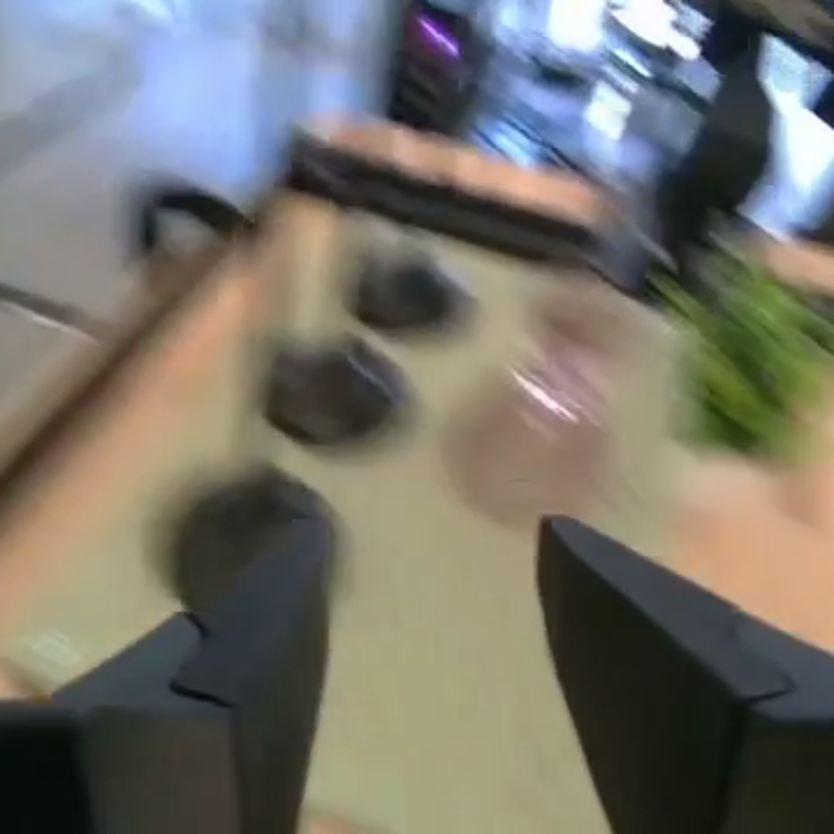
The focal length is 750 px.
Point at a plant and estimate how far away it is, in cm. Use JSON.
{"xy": [770, 344], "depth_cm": 41.3}
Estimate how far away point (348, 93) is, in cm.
298.0
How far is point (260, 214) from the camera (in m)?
0.693
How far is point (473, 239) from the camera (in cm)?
71.7
